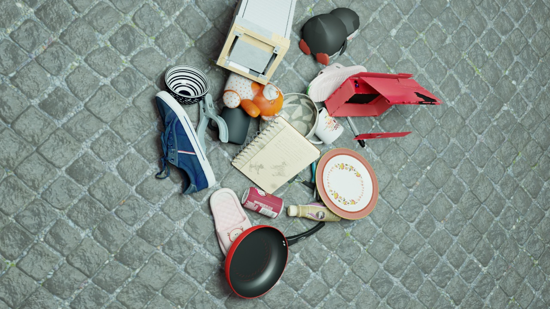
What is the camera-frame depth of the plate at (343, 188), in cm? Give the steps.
Edge pixels: (346, 148), (346, 219)
Real size across the line of sight: about 22.0 cm
Size in pixels = 219 - 148 = 71 px
Focal length: about 390 px
Distance from the camera = focal length * real size / size in pixels = 390 * 22.0 / 71 = 120.8 cm
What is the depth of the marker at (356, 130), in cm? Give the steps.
Edge pixels: (346, 116), (364, 147)
Real size across the line of sight: about 11.4 cm
Size in pixels = sqrt((364 - 346)^2 + (147 - 116)^2) = 36 px
Distance from the camera = focal length * real size / size in pixels = 390 * 11.4 / 36 = 123.5 cm
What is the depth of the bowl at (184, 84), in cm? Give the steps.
Edge pixels: (164, 84), (209, 84)
Real size across the line of sight: about 12.4 cm
Size in pixels = 209 - 164 = 45 px
Distance from the camera = focal length * real size / size in pixels = 390 * 12.4 / 45 = 107.5 cm
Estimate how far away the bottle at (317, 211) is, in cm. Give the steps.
Edge pixels: (287, 208), (341, 217)
Real size across the line of sight: about 16.7 cm
Size in pixels = sqrt((341 - 287)^2 + (217 - 208)^2) = 55 px
Distance from the camera = focal length * real size / size in pixels = 390 * 16.7 / 55 = 118.4 cm
